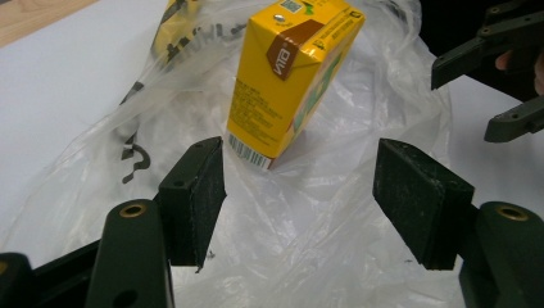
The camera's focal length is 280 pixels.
What depth would a depth sensor at the camera report for the yellow drink carton at x=289, y=77?
14cm.
What depth would a depth sensor at the camera report for the surface at x=51, y=198?
17cm.
What depth would a depth sensor at the camera report for the surface at x=236, y=223?
18cm.
